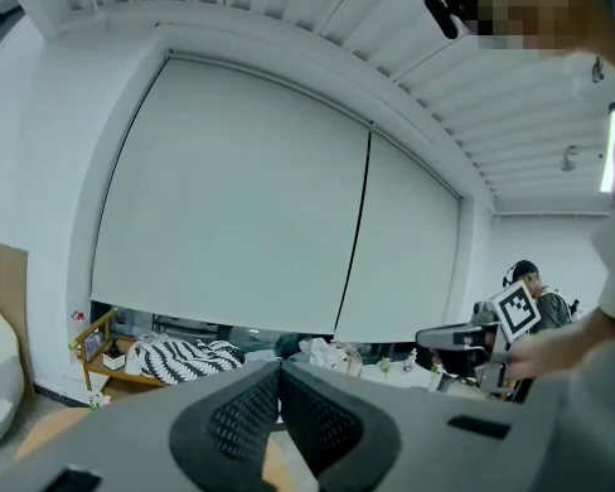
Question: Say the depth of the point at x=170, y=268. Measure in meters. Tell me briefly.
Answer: Seen from the camera, the point at x=170, y=268 lies at a depth of 0.949 m.

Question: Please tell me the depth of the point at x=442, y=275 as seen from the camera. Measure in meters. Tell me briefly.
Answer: The point at x=442, y=275 lies at roughly 2.140 m from the camera.

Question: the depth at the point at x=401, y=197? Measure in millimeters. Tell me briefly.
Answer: The depth of the point at x=401, y=197 is 1782 mm.

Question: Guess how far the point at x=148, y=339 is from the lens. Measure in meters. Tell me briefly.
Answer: In camera coordinates, the point at x=148, y=339 has a depth of 0.631 m.

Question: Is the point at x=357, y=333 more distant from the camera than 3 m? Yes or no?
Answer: No

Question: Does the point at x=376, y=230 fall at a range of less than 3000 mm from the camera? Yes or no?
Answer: Yes

